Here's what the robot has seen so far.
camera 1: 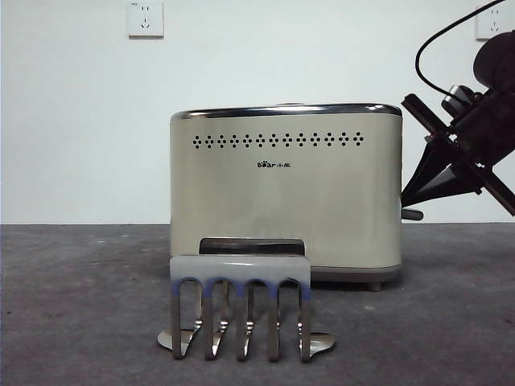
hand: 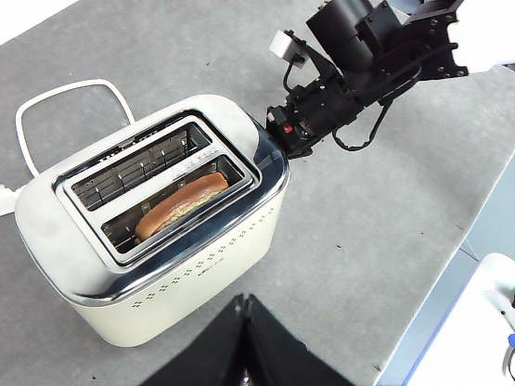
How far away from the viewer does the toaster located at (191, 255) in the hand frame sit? The distance between the lens and the toaster located at (191, 255) in the hand frame is 0.371 metres.
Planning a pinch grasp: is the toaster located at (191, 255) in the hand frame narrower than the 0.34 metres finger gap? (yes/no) Yes
